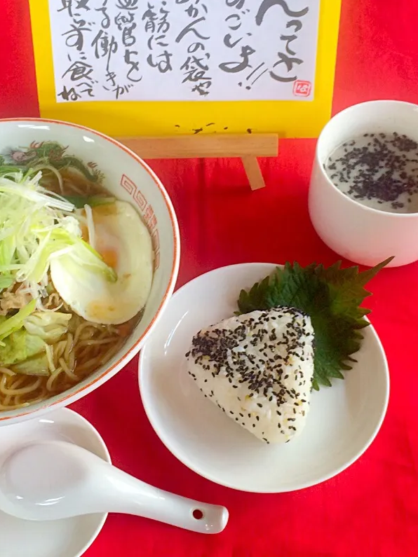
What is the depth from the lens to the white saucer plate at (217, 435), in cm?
51.2
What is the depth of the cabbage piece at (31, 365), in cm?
51.8
